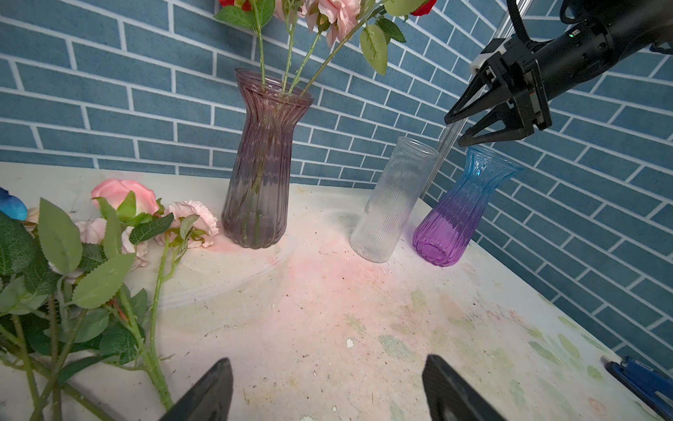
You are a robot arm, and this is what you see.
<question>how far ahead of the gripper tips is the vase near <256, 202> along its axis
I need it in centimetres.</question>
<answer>25.3</answer>
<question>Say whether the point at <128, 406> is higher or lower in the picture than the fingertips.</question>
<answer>lower</answer>
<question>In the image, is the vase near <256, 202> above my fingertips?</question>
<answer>yes</answer>
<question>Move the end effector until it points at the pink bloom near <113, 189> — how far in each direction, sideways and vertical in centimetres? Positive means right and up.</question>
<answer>(-25.0, 0.0)</answer>
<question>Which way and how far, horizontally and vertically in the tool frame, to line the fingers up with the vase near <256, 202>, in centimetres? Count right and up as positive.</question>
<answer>(-10.5, -3.8)</answer>
